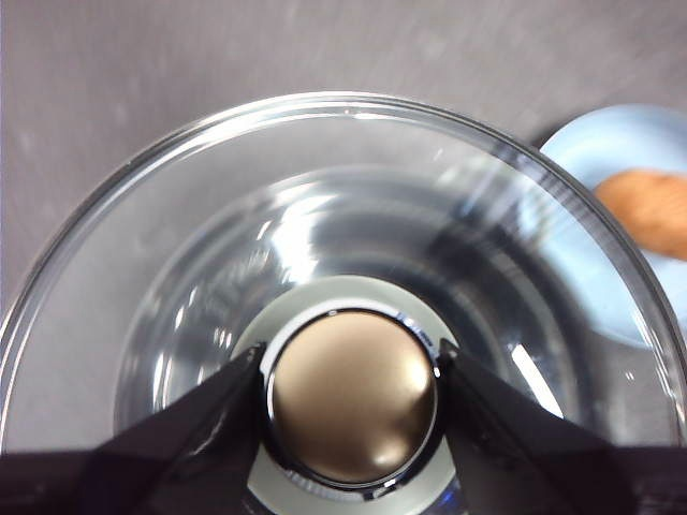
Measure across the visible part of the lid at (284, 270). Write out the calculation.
Actual size ≈ 20.0 cm
Endpoints: (33, 273), (647, 267)
Apparent size = √((647 − 33)² + (273 − 267)²) = 614 px
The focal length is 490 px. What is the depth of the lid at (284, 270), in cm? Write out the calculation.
Distance = focal length × actual size / apparent size = 490 × 20.0 / 614 = 16.0 cm
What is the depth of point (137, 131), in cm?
42.5
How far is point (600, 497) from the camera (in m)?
0.06
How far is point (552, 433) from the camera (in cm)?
8.3
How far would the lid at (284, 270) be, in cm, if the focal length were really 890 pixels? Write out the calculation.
Distance = focal length × actual size / apparent size = 890 × 20.0 / 614 = 29.0 cm
